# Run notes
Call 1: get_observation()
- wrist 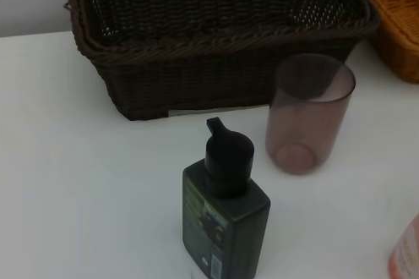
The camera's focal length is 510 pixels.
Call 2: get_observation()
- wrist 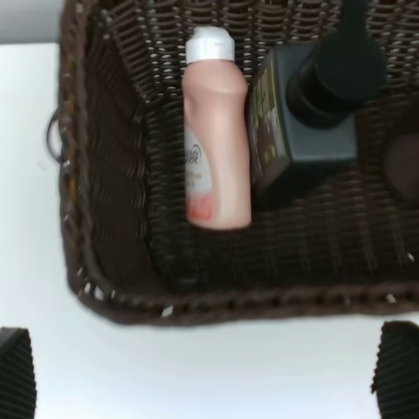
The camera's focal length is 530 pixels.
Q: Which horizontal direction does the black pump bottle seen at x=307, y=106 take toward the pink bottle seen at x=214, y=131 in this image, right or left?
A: left
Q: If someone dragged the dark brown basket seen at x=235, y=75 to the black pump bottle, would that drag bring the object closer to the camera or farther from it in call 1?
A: closer
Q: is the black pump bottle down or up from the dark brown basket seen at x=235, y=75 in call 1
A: down
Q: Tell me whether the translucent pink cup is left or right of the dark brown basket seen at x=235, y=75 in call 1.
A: right
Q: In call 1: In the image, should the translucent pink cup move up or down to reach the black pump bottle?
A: down
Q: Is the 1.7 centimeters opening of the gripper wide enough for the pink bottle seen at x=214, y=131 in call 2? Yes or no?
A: No.
